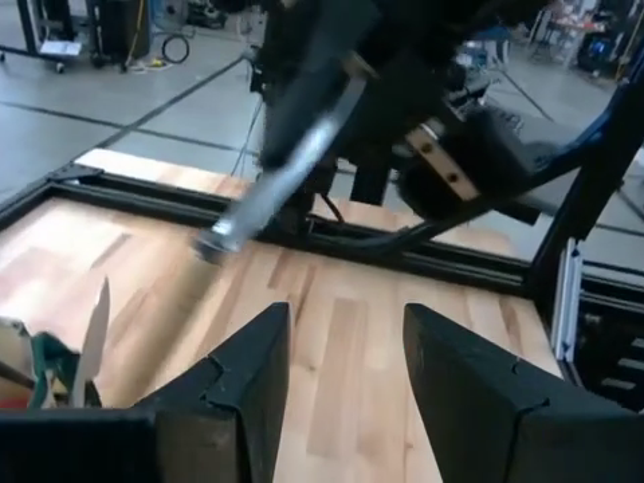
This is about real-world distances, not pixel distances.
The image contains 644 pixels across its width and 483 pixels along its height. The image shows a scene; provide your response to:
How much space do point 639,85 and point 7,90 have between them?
150.65 inches

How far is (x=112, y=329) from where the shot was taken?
448 mm

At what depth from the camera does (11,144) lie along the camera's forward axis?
96.89 inches

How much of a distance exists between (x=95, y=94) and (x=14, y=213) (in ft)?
10.559

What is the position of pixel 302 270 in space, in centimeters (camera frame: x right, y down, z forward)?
(-2.6, 3.8, 57.7)

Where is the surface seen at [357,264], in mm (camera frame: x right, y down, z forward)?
(48, 33, 604)

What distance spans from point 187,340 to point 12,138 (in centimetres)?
278.1

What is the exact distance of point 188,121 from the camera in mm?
3005

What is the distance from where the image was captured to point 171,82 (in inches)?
150.11

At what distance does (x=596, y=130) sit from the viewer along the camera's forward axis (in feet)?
1.580

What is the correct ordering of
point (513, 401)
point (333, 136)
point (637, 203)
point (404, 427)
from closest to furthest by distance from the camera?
point (513, 401), point (333, 136), point (404, 427), point (637, 203)

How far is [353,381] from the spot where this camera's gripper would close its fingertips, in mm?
353

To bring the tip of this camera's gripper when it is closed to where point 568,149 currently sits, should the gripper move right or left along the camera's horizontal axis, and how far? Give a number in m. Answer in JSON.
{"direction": "right", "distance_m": 0.268}

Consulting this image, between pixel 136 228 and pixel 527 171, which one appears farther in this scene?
pixel 136 228

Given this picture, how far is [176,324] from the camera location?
1.535 feet

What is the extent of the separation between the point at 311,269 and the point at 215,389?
521mm

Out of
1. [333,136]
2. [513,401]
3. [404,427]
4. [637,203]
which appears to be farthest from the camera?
[637,203]

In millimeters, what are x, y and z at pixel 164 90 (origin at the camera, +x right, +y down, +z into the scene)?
(-1316, -1257, 3580)

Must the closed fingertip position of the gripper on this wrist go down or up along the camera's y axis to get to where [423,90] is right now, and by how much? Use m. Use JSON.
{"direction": "up", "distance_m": 0.091}

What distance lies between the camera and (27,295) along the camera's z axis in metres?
0.467

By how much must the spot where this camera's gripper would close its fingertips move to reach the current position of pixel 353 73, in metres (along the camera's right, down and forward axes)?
(0.007, -0.094, 0.083)

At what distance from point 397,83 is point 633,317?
564 millimetres

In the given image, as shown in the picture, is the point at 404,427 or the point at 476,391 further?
the point at 404,427

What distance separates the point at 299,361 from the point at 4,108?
337.6 centimetres

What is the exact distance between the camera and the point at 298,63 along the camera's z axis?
20.1 cm

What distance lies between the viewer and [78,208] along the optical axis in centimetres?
61.4

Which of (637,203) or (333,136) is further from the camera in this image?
(637,203)
